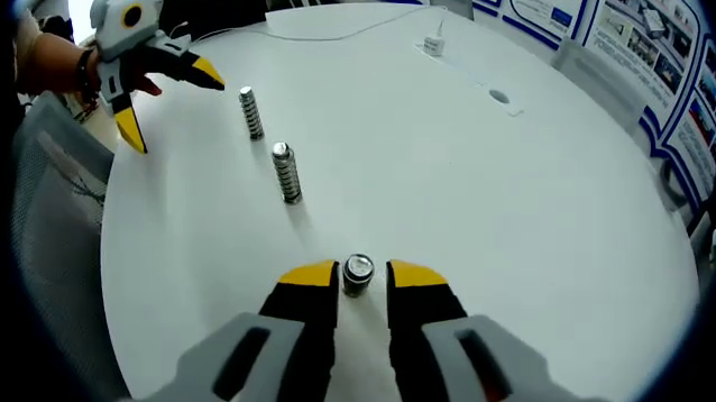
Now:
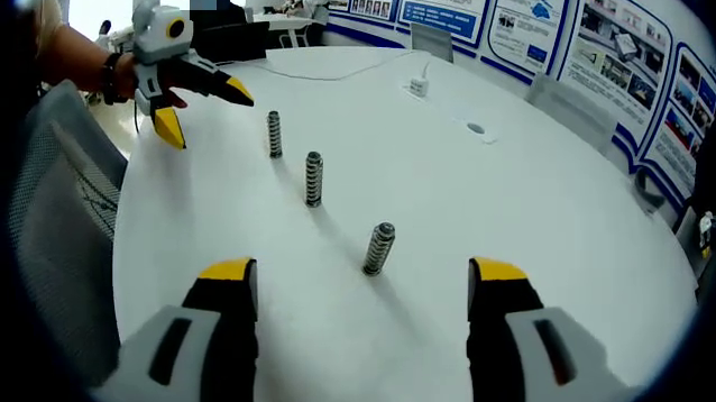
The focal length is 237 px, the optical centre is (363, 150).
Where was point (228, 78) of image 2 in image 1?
[196, 59]
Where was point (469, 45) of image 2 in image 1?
[490, 3]
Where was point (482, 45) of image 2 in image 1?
[503, 4]
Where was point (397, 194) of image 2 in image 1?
[397, 185]
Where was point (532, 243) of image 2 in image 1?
[553, 250]
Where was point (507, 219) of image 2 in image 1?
[529, 218]
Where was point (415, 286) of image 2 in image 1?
hidden
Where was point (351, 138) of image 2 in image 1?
[348, 110]
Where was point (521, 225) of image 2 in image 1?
[544, 226]
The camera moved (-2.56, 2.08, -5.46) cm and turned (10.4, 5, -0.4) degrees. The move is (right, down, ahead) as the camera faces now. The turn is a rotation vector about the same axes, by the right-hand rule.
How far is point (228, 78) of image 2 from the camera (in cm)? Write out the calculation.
Same point in image 1: (196, 59)
Lens distortion: too large to triangulate
Depth by eye ≈ 22.8 cm
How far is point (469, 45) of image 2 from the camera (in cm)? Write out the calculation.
Same point in image 1: (490, 3)
Lens distortion: too large to triangulate
Depth by eye ≈ 199.7 cm
